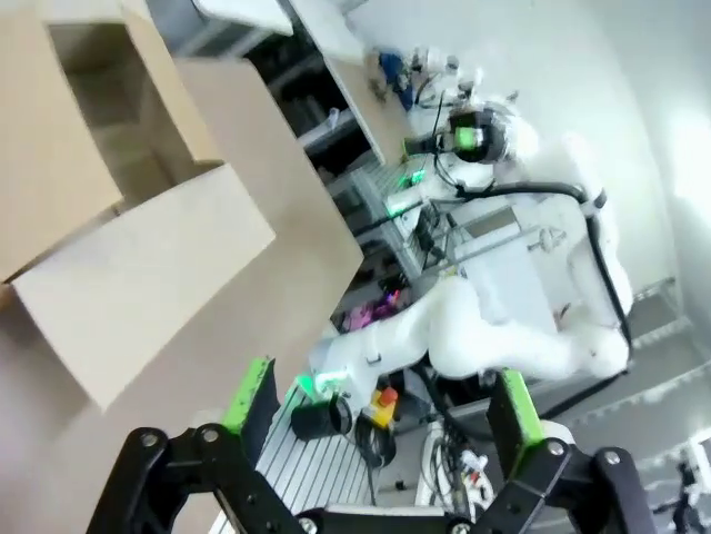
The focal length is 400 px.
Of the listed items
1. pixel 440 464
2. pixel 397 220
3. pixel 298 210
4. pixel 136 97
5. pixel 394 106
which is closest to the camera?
pixel 136 97

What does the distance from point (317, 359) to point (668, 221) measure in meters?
3.45

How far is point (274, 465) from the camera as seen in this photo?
27.45 inches

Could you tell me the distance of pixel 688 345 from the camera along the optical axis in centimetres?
249.8

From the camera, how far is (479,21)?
2.57 m

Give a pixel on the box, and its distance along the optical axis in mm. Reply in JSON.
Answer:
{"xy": [122, 249], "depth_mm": 329}

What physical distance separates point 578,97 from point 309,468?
3.16 metres

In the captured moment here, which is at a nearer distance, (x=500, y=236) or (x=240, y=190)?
(x=240, y=190)

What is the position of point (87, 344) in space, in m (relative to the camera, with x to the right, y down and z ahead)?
(-0.212, 0.056, 0.265)

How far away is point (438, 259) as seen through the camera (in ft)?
6.87

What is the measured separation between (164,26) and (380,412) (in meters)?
2.15

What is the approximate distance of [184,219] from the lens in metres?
0.41

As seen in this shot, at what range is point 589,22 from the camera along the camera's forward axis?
232.1cm

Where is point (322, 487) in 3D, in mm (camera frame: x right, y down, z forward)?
(-71, 458, 776)

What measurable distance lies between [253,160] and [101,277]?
517 millimetres

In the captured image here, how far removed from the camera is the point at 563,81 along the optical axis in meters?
2.61

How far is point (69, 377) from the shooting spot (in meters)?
0.33

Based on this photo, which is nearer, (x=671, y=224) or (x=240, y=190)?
(x=240, y=190)
